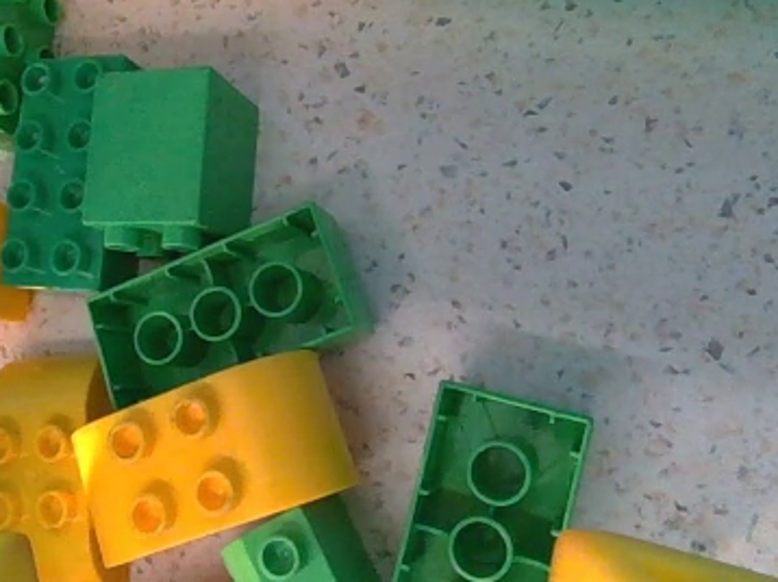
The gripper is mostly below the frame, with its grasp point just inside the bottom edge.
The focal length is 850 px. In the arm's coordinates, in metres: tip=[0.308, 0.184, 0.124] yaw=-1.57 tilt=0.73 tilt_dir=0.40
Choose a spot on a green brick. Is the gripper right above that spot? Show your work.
Green brick: at (483, 552)
Where the gripper would land: (438, 508)
Gap right in the image: about 0.008 m
Gap up in the image: about -0.009 m
Image right, in the arm's axes = (cos(yaw), sin(yaw)) = (cos(-1.57), sin(-1.57)) = (0.001, -1.000)
Image up, in the arm's axes = (-sin(yaw), cos(yaw)) = (1.000, 0.001)
Move = gap right * image right + gap up * image up = 0.008 * (0.001, -1.000) + (-0.009) * (1.000, 0.001) = (-0.009, -0.008) m
Goal = tip + move = (0.308, 0.184) + (-0.009, -0.008) = (0.299, 0.176) m
Distance to move = sqrt((-0.009)^2 + (-0.008)^2) = 0.012 m
Lined up (within 0.02 m)? 0.012 < 0.02, so yes
